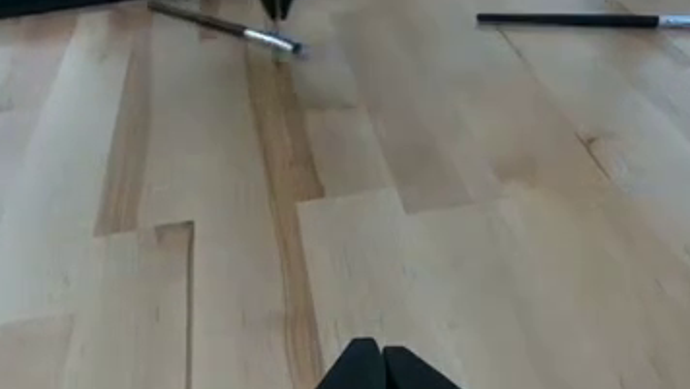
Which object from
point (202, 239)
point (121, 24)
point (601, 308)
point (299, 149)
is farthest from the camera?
point (121, 24)

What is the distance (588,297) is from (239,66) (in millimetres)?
241

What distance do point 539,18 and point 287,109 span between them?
16.8cm

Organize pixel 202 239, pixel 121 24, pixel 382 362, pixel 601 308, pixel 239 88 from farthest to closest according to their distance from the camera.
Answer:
pixel 121 24
pixel 239 88
pixel 202 239
pixel 601 308
pixel 382 362

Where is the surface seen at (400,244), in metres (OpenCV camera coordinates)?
(0.021, 0.020, 0.244)

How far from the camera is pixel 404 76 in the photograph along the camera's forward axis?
13.78 inches

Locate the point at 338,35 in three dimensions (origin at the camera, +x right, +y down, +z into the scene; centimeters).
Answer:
(-0.5, -9.6, 39.7)

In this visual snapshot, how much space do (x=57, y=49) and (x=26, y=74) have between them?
1.32 inches

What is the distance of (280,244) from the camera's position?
0.248 m

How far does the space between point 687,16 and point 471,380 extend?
0.944 ft

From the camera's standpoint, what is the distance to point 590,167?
0.898ft

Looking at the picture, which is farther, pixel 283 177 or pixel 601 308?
pixel 283 177

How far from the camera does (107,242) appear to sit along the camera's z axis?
25.7 centimetres

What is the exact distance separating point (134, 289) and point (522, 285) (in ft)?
0.470

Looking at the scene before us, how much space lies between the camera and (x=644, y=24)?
1.227 ft

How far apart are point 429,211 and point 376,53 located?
147mm

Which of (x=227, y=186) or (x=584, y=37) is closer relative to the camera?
(x=227, y=186)

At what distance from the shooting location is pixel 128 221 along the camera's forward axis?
0.876 feet

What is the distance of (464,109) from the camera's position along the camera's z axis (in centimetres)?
31.9

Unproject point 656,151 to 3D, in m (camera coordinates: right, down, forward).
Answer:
(0.136, -0.018, 0.279)

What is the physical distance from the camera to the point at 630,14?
380mm

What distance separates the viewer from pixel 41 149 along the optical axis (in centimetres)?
31.9
